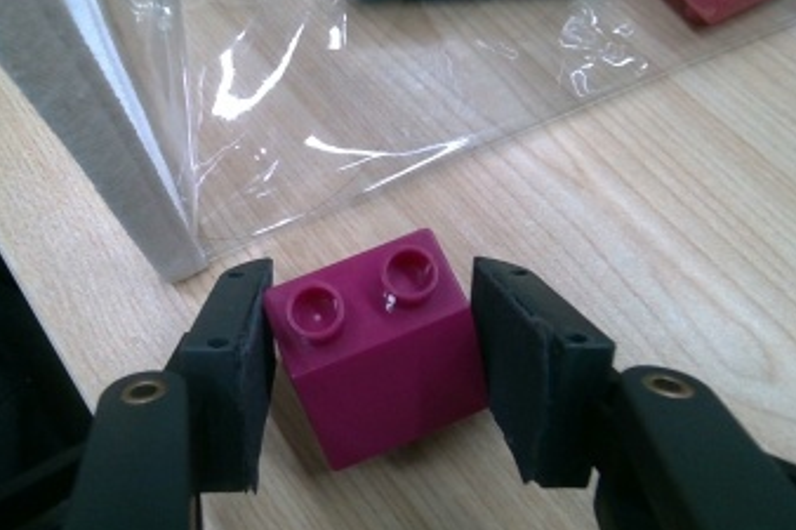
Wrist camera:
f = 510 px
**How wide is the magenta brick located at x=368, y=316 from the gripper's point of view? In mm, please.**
29 mm.

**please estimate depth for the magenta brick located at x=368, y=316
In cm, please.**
8.0 cm.

